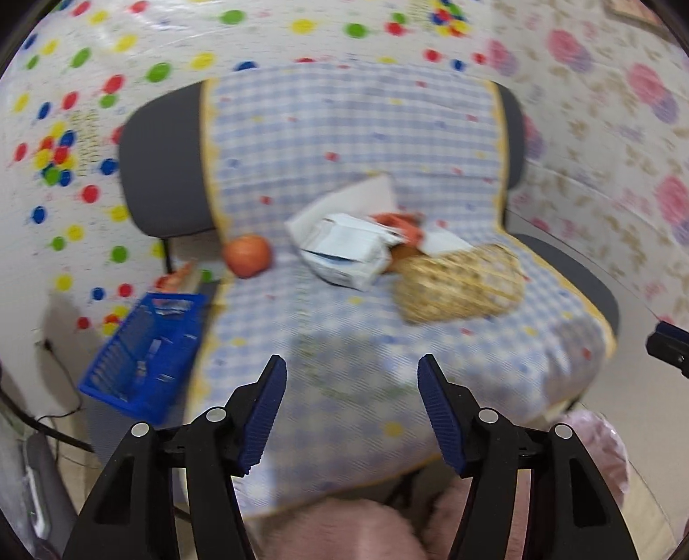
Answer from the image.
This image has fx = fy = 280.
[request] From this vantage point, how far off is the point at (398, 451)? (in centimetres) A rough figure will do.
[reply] 20 centimetres.
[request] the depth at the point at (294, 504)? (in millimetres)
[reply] 176 millimetres.
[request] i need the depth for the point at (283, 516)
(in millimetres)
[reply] 175 millimetres.
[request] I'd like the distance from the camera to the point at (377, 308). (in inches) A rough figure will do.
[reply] 13 inches.
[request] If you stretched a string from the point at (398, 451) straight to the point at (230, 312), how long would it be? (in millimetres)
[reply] 286 millimetres.
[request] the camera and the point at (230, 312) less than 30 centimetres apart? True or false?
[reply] False.
